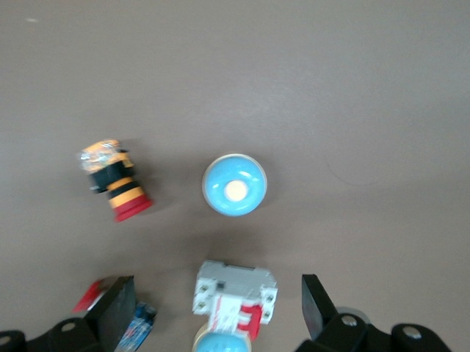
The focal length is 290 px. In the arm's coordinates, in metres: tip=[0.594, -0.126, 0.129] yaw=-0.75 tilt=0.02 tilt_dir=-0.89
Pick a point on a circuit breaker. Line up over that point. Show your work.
Circuit breaker: pixel (233, 297)
Going straight down, the gripper lands at: (222, 217)
Offset right in the image ≈ 0.009 m
Offset up in the image ≈ -0.056 m
Image right, in the arm's axes = (cos(yaw), sin(yaw)) = (cos(-0.75), sin(-0.75)) = (0.732, -0.682)
Image up, in the arm's axes = (-sin(yaw), cos(yaw)) = (0.682, 0.732)
Move = offset right · image right + offset up · image up = 0.009 · (0.732, -0.682) + (-0.056) · (0.682, 0.732) = (-0.032, -0.047) m
New position = tip + move = (0.594, -0.126) + (-0.032, -0.047) = (0.562, -0.173) m
Length of the move = √((-0.032)² + (-0.047)²) = 0.057 m
Lined up to begin with (within 0.02 m)? 0.057 ≥ 0.02, so no
